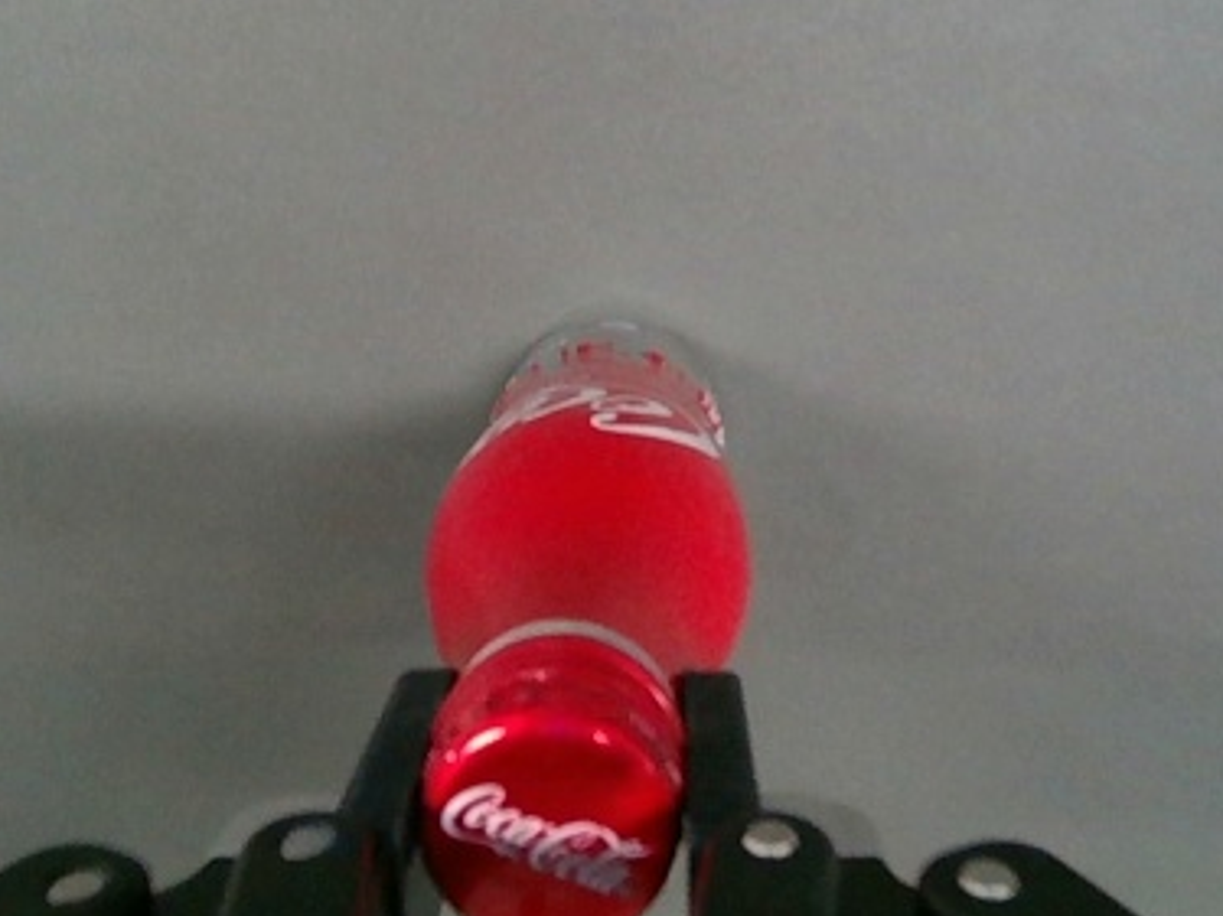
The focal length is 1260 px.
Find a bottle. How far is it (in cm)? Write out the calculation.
Pixel: (591, 529)
Endpoints: (434, 631), (734, 636)
Size in pixels = sqrt((734 - 434)^2 + (636 - 631)^2) = 300 px
Actual size: about 4.1 cm
Distance from the camera = focal length * actual size / size in pixels = 1260 * 4.1 / 300 = 17.2 cm
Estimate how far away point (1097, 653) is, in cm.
31.3
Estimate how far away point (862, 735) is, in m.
0.315
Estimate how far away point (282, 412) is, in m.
0.302
